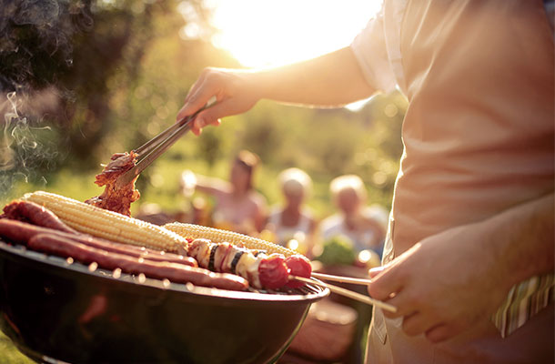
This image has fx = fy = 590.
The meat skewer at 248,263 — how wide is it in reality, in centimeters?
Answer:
3.3 cm.
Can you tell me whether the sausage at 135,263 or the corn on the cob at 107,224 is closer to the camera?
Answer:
The sausage.
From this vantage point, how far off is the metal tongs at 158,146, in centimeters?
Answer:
80.3 cm.
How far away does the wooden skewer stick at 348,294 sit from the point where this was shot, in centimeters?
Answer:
58.3 cm.
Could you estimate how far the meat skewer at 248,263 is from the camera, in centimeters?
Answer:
66.8 cm.
